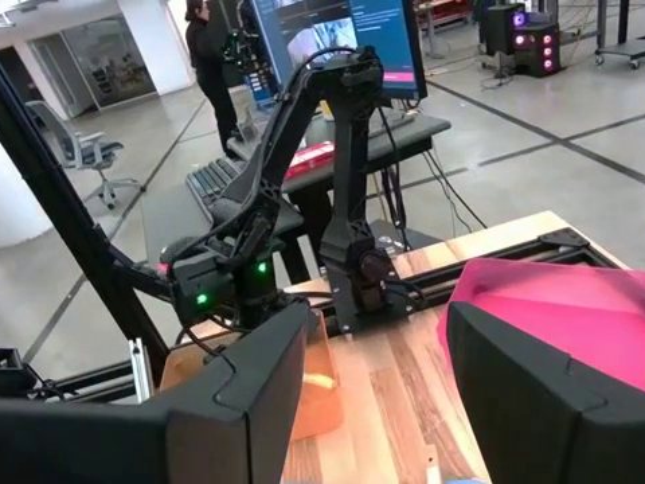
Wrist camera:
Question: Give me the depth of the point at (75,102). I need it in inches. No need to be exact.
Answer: It's roughly 215 in from the lens.

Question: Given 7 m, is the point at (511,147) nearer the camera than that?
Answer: Yep

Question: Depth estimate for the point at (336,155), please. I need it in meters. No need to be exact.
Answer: 0.64 m from the camera.

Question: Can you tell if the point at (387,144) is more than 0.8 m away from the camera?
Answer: Yep

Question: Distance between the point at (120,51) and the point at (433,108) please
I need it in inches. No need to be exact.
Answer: Roughly 151 in in a straight line.

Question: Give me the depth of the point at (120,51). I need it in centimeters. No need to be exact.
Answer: The point at (120,51) sits about 538 cm away.

